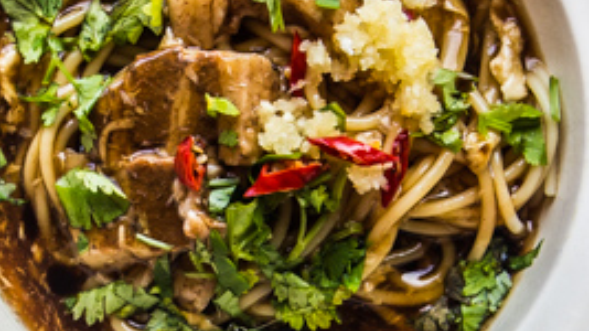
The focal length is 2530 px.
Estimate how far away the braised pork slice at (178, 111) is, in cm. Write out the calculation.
Opposite edges: (103, 97), (276, 96)
Actual span ≈ 3.9 cm
Span in the image = sqrt((276 - 103)^2 + (97 - 96)^2) = 173 px
Distance = focal length * actual span / span in the image = 2530 * 3.9 / 173 = 57.0 cm
